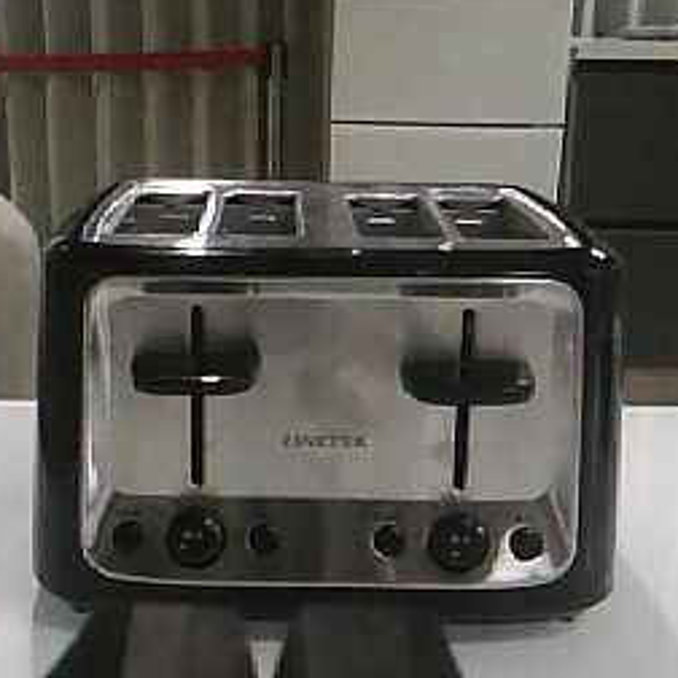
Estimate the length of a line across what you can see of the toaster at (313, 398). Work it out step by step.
Physical size ≈ 24.9 cm
Endpoints: (37, 392), (616, 405)
Size in the image = √((616 - 37)² + (405 - 392)²) = 579 px
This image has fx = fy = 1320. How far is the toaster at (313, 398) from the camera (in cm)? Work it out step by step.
Depth = focal length × physical size / size in the image = 1320 × 24.9 / 579 = 56.8 cm
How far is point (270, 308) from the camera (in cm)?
55.5
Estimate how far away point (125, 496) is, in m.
0.581
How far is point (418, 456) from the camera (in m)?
0.573
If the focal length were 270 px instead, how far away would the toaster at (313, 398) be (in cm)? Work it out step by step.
Depth = focal length × physical size / size in the image = 270 × 24.9 / 579 = 11.6 cm
